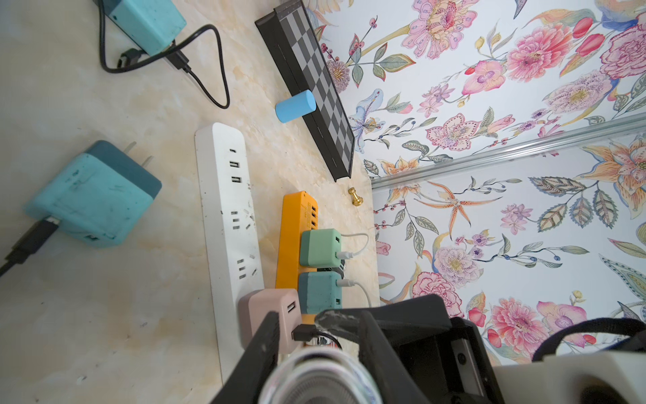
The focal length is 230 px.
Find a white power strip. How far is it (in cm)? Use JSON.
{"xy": [223, 170], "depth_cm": 20.4}
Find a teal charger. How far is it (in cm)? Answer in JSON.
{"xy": [102, 192], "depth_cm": 12.4}
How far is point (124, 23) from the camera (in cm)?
16.5
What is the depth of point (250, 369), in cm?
6.6
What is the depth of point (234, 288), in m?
0.192
